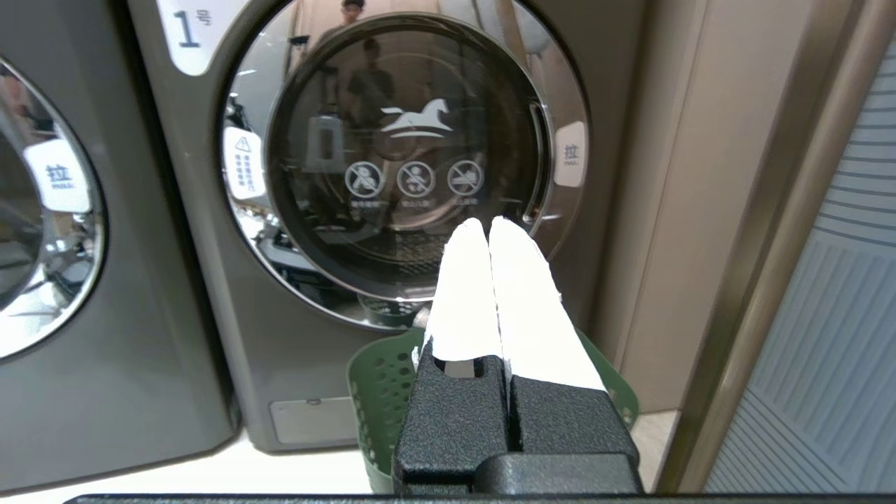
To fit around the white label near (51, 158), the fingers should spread 6.0 centimeters.
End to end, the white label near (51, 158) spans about 9.5 centimeters.
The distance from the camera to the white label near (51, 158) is 59.3 centimeters.
